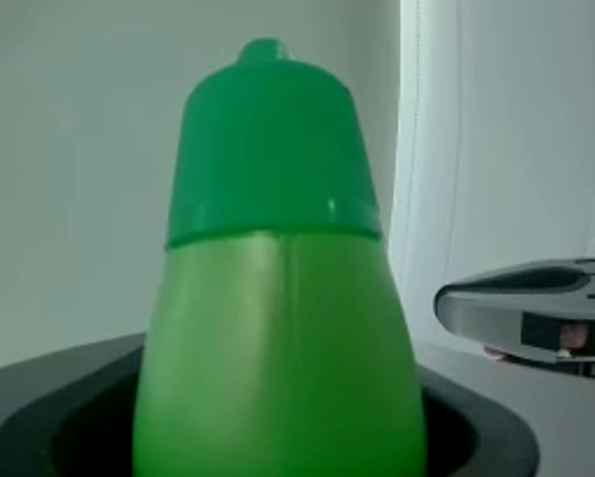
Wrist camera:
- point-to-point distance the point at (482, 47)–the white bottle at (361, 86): Not in frame.
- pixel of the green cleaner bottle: (272, 385)
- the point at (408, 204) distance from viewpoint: 42 centimetres.
